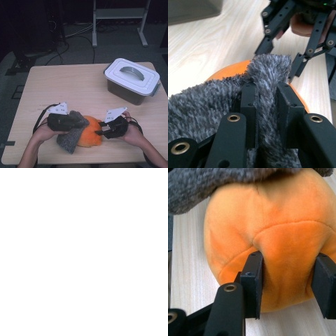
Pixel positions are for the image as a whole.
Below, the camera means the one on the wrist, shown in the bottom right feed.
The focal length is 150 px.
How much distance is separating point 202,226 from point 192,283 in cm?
8.2

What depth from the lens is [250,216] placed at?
0.087 m

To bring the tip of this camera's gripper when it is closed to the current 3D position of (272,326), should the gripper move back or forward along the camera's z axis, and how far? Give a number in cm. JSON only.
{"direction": "forward", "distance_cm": 3.3}

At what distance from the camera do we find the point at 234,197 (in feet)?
0.300

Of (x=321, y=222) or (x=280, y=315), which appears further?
(x=280, y=315)

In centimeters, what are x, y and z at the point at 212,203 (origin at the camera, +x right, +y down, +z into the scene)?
(-2.4, -3.0, 9.8)

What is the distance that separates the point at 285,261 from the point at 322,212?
0.110ft

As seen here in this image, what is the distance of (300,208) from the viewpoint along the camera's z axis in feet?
0.256

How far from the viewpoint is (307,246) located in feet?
0.265

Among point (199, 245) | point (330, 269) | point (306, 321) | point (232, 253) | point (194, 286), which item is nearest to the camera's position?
point (330, 269)

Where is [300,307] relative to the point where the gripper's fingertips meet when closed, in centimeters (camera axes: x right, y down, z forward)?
(2.5, 4.9, 3.7)

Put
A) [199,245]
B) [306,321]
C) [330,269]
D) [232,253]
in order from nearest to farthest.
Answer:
[330,269], [232,253], [306,321], [199,245]

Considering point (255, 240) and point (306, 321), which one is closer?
point (255, 240)

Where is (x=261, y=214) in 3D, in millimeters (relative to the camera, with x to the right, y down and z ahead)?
(5, -20, 81)

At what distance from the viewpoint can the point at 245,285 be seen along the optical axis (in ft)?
0.234

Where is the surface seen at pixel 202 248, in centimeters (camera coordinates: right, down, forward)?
(-6.2, -0.5, 20.3)

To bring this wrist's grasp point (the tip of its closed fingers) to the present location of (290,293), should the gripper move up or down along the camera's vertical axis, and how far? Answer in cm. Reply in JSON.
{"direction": "down", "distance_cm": 2.0}

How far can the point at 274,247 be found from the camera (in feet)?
0.264

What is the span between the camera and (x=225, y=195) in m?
0.094

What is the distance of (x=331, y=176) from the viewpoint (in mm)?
245

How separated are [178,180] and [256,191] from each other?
69mm

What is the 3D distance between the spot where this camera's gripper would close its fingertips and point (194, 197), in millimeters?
85

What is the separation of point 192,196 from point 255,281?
92 mm

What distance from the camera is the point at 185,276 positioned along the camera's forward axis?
0.185m

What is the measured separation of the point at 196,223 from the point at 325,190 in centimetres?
18.8

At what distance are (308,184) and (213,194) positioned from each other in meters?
0.070

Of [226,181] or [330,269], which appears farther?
[226,181]
